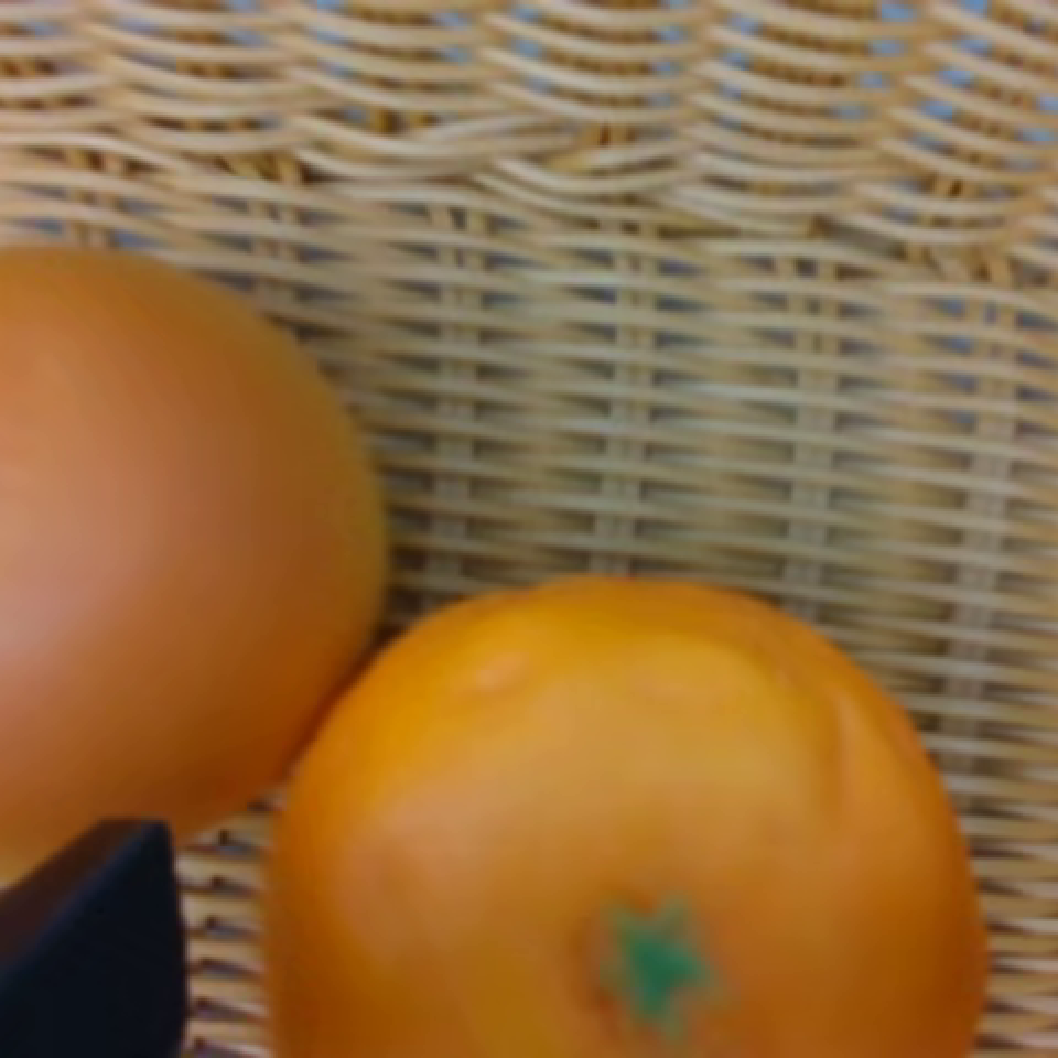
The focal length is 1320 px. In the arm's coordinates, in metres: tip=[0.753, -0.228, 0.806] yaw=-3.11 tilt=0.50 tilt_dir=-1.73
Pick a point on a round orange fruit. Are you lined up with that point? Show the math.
Round orange fruit: pixel (607, 816)
Spot straight below the gripper: (636, 864)
Error right in the picture: about -0.003 m
Error up in the picture: about 0.004 m
Picture right, in the arm's axes = (cos(yaw), sin(yaw)) = (cos(-3.11), sin(-3.11)) = (-1.000, -0.032)
Picture up, in the arm's axes = (-sin(yaw), cos(yaw)) = (0.032, -1.000)
Move = error right * picture right + error up * picture up = -0.003 * (-1.000, -0.032) + 0.004 * (0.032, -1.000) = (0.003, -0.004) m
New position = tip + move = (0.753, -0.228) + (0.003, -0.004) = (0.756, -0.232) m
Distance to move = sqrt(0.003^2 + (-0.004)^2) = 0.005 m
Lined up (within 0.02 m)? 0.005 < 0.02, so yes
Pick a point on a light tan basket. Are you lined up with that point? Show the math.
Light tan basket: pixel (876, 314)
Spot straight below the gripper: (636, 864)
Error right in the picture: about 0.042 m
Error up in the picture: about 0.069 m
Picture right, in the arm's axes = (cos(yaw), sin(yaw)) = (cos(-3.11), sin(-3.11)) = (-1.000, -0.032)
Picture up, in the arm's axes = (-sin(yaw), cos(yaw)) = (0.032, -1.000)
Move = error right * picture right + error up * picture up = 0.042 * (-1.000, -0.032) + 0.069 * (0.032, -1.000) = (-0.040, -0.070) m
New position = tip + move = (0.753, -0.228) + (-0.040, -0.070) = (0.713, -0.298) m
Distance to move = sqrt((-0.040)^2 + (-0.070)^2) = 0.081 m
Lined up (within 0.02 m)? 0.081 >= 0.02, so no
